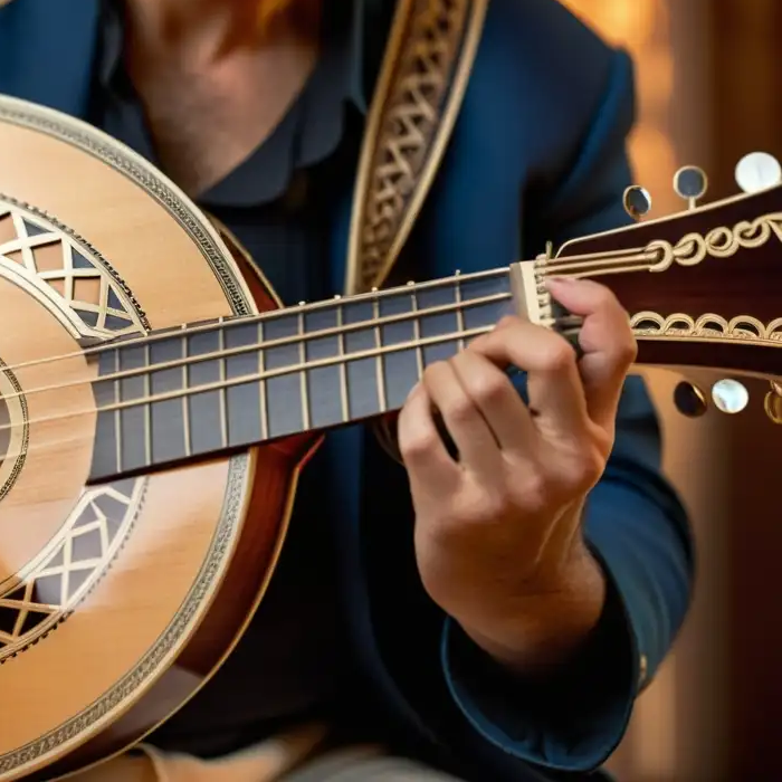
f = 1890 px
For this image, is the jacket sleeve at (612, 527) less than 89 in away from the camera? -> yep
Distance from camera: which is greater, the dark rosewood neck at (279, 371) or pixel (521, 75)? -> pixel (521, 75)
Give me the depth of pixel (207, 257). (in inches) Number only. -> 36.5
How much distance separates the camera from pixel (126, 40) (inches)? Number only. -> 41.6
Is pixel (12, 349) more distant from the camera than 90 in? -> nope
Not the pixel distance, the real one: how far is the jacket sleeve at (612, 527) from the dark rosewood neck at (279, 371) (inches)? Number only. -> 8.9
